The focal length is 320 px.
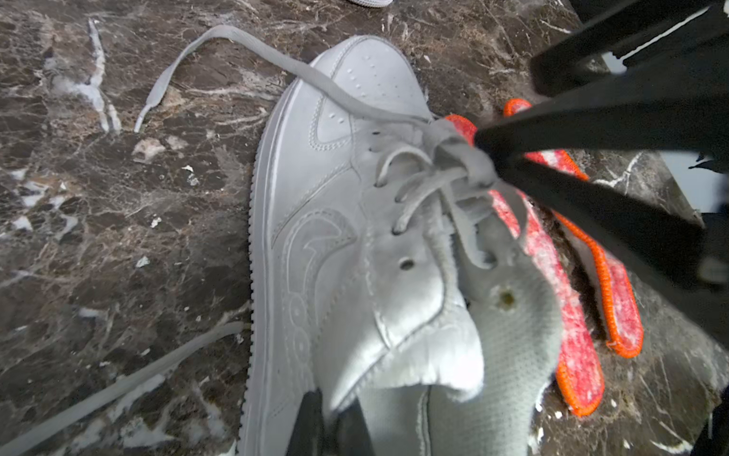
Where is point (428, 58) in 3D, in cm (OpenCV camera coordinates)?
(5.8, -15.0, 31.2)

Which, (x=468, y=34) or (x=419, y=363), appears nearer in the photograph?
(x=419, y=363)

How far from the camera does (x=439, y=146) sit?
0.117 metres

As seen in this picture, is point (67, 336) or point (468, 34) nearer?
point (67, 336)

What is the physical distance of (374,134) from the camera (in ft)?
0.470

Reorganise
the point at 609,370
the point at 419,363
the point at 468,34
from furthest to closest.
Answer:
the point at 468,34 > the point at 609,370 > the point at 419,363

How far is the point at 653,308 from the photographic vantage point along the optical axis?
1.177ft

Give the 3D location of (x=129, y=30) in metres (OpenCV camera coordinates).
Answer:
(-0.142, -0.112, 0.174)

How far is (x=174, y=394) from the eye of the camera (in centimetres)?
13.8

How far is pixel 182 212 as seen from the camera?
0.161 m

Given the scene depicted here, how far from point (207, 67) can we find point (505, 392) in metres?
0.221

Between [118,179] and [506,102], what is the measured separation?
353mm

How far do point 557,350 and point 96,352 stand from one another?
17.5cm

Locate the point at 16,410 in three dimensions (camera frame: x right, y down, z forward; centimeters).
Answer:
(-13.6, 6.7, 10.9)

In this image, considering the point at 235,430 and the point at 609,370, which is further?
the point at 609,370

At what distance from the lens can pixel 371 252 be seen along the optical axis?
0.304 ft

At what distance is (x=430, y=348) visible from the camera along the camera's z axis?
8.3cm

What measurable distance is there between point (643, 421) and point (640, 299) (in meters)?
0.108

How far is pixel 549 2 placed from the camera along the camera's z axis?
493mm

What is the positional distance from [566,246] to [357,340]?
0.301 m

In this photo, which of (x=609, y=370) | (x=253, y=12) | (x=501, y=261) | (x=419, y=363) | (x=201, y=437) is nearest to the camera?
(x=419, y=363)

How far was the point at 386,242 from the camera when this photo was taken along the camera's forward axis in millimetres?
93

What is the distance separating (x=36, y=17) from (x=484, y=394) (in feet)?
0.882
